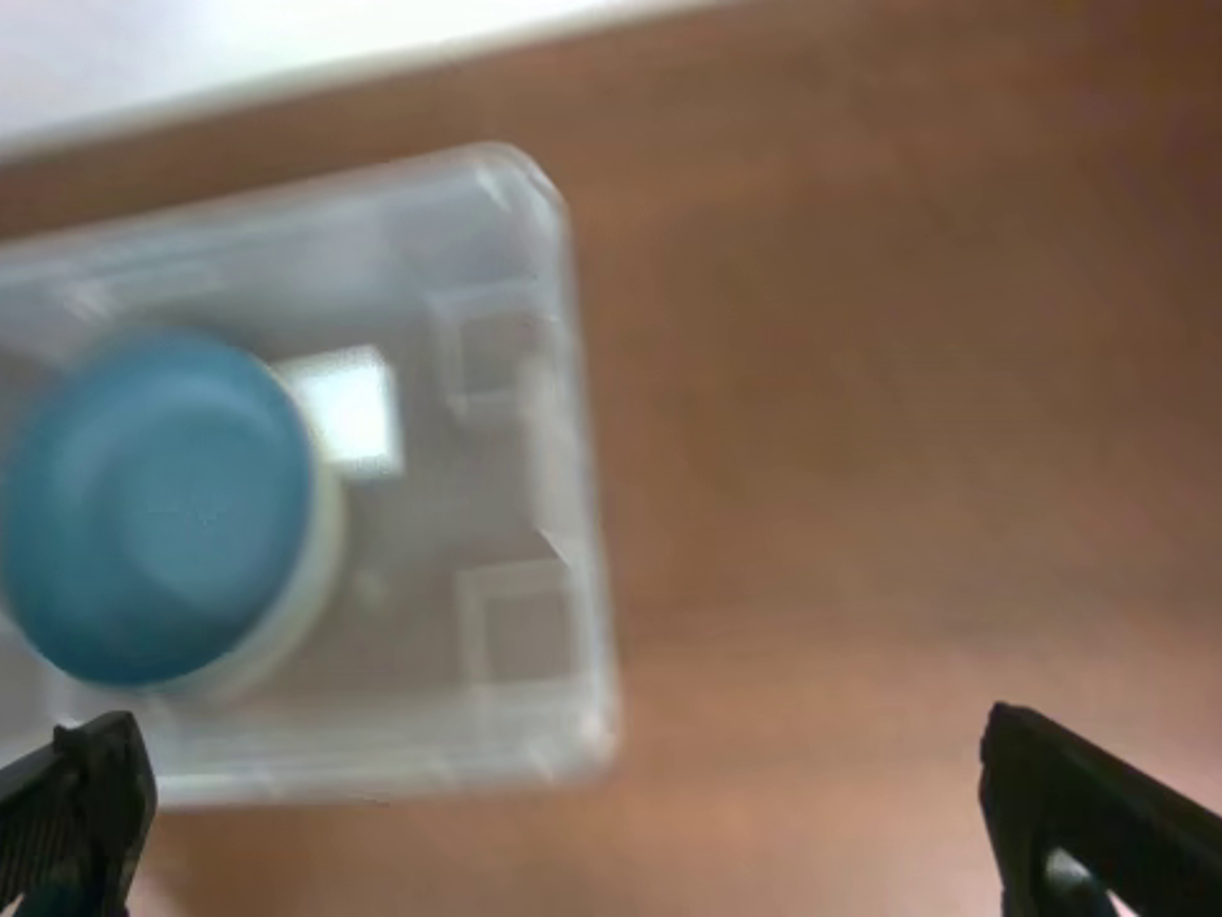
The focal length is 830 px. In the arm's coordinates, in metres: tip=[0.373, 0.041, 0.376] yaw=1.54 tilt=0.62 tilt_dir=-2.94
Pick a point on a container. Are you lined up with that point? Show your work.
Container: pixel (380, 276)
Where the gripper would land if lowered straight down: (660, 635)
Gap right in the picture ≈ -0.157 m
Gap up in the picture ≈ 0.206 m
Picture right, in the arm's axes = (cos(yaw), sin(yaw)) = (cos(1.54), sin(1.54)) = (0.031, 1.000)
Picture up, in the arm's axes = (-sin(yaw), cos(yaw)) = (-1.000, 0.031)
Move = gap right · picture right + gap up · picture up = -0.157 · (0.031, 1.000) + 0.206 · (-1.000, 0.031) = (-0.211, -0.151) m
Target = tip + move = (0.373, 0.041) + (-0.211, -0.151) = (0.162, -0.110) m
Length of the move = √((-0.211)² + (-0.151)²) = 0.259 m
Lined up (within 0.02 m)? 0.259 ≥ 0.02, so no
